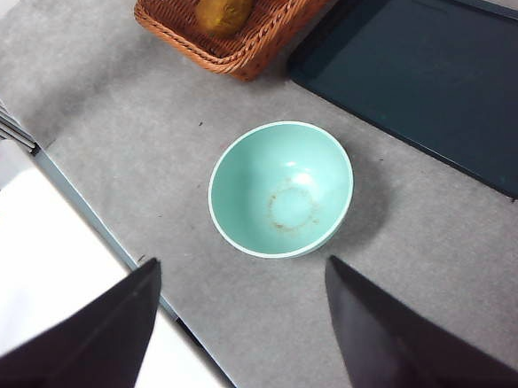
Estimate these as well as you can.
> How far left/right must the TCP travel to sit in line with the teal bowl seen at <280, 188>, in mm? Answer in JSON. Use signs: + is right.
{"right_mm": 37}
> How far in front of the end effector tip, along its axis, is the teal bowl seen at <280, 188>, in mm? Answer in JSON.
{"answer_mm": 246}
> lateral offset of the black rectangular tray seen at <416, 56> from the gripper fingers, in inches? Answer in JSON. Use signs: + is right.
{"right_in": 6.7}
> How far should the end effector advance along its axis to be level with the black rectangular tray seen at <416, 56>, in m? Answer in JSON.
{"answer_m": 0.301}
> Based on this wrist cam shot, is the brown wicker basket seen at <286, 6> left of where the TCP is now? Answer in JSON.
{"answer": false}
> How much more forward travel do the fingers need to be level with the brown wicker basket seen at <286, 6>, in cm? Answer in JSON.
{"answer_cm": 32.4}
